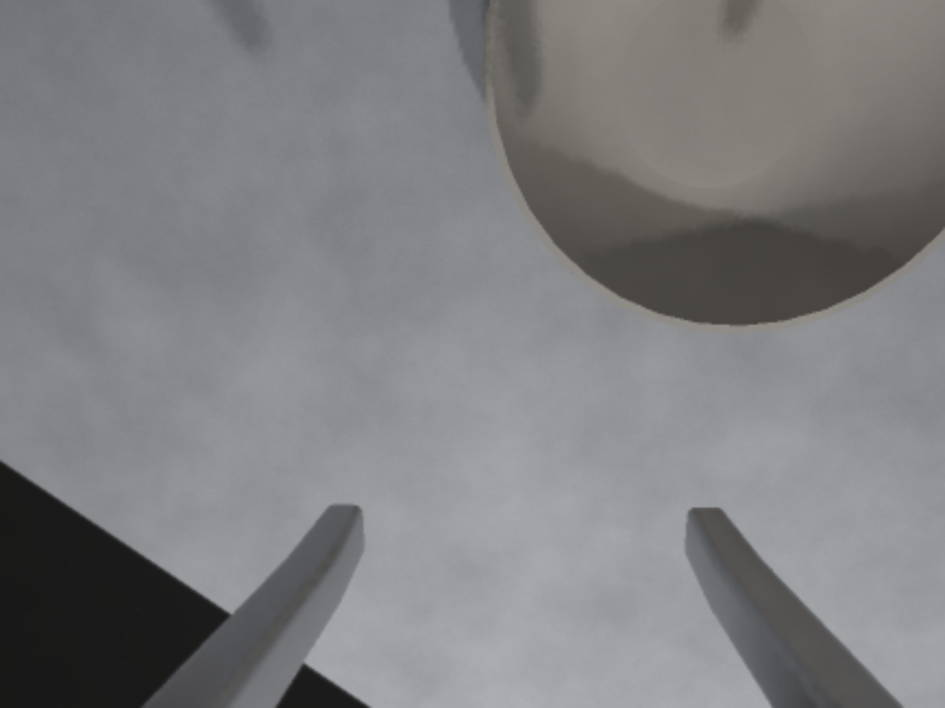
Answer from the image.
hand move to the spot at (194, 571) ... Left by 0.161 metres, down by 0.111 metres, forward by 0.129 metres
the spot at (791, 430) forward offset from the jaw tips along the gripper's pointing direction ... 0.130 metres
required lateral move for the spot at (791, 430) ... Right
